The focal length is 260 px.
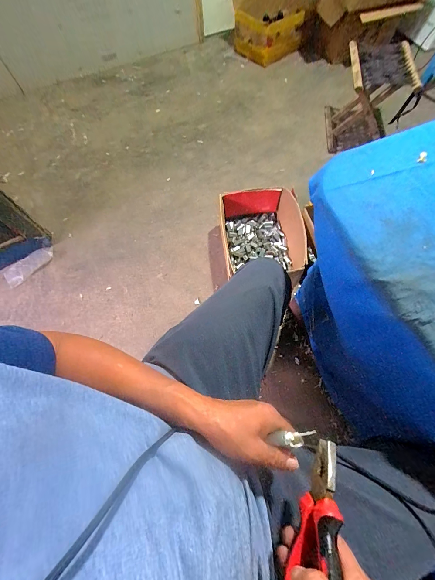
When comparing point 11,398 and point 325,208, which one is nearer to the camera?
point 11,398

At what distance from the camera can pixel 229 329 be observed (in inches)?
18.07

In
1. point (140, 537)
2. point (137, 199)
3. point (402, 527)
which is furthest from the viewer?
point (137, 199)

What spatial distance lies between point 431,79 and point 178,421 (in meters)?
2.044

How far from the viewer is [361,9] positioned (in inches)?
52.95

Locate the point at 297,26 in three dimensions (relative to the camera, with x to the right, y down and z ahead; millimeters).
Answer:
(496, -1631, 1590)

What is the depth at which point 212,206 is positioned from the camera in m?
1.215

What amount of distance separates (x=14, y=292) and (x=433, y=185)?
54.97 inches

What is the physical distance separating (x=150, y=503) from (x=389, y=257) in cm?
41.9

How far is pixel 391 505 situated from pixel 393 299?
0.281 metres

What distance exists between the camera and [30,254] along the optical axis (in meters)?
1.107

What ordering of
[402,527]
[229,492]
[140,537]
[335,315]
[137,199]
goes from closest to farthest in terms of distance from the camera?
[140,537] < [229,492] < [402,527] < [335,315] < [137,199]

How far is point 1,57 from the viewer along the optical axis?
146.0cm

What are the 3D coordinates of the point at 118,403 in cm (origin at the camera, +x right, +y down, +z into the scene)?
(-11.2, 12.9, 29.1)

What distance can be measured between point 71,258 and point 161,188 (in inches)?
20.87

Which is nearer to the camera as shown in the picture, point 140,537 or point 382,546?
point 140,537

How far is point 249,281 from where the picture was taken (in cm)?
50.1

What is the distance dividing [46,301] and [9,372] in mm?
981

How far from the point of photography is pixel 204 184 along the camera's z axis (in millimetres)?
1282

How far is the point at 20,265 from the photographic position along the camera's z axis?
111.4cm

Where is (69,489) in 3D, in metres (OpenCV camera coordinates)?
(-0.118, 0.159, 0.205)

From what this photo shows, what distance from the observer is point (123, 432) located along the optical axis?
26.7cm
